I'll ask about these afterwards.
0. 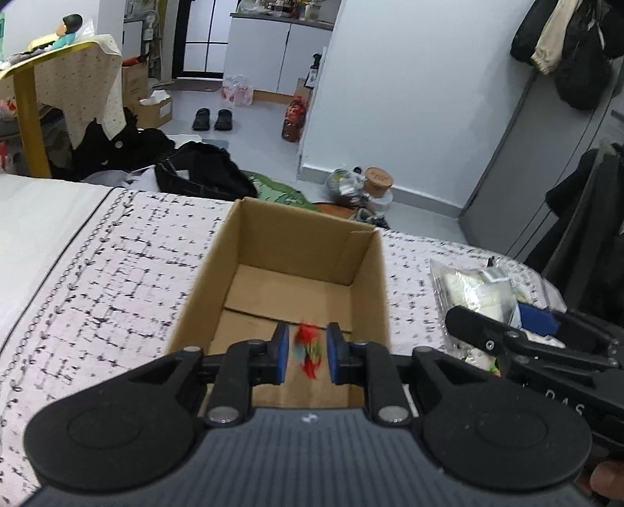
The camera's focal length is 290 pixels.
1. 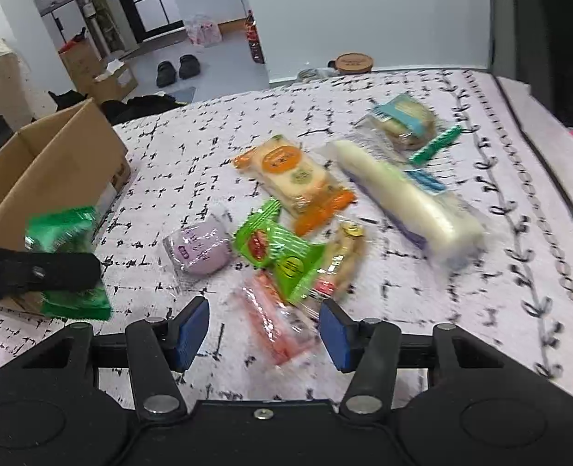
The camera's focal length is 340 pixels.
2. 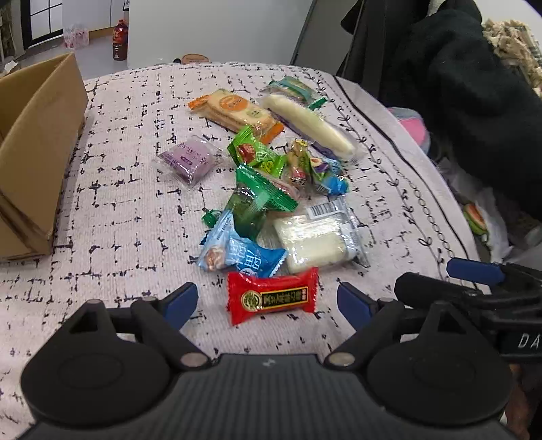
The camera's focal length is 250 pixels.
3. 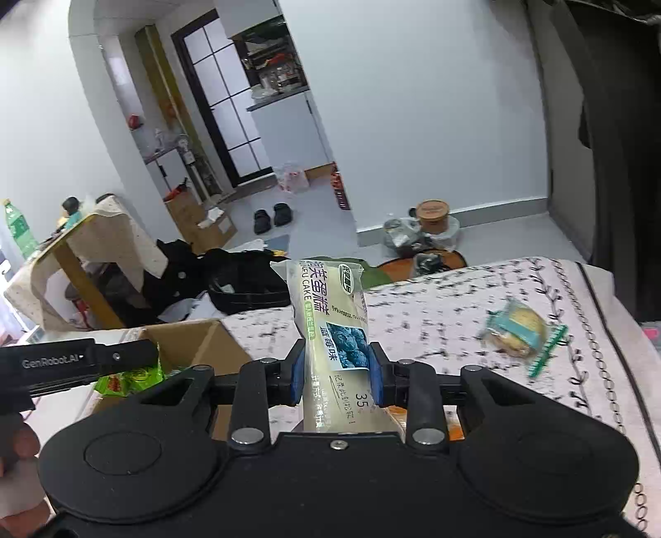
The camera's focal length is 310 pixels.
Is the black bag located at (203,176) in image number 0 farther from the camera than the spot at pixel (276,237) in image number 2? Yes
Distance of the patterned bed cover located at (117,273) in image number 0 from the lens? 307 mm
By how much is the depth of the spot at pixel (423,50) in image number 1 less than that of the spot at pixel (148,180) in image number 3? 403 mm
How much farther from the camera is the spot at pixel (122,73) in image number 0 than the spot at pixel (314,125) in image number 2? 885 mm
